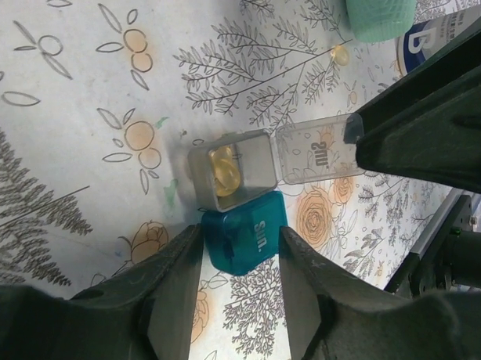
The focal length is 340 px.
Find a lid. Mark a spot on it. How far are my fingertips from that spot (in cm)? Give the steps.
Where the fingertips would meet: pixel (238, 234), depth ≈ 14.9 cm
Lid: pixel (316, 156), depth ≈ 15.3 cm
Ahead = object depth - fingertip depth = 15.3 - 14.9 = 0.4 cm
Right of the fingertips ≈ 3.5 cm
Down from the fingertips ≈ -3.4 cm
Total distance = √(ahead² + right² + down²) = √(0.4² + 3.5² + (-3.4)²) = 4.9 cm
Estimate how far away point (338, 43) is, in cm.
23.0
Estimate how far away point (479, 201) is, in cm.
51.0
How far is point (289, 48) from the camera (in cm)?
19.5
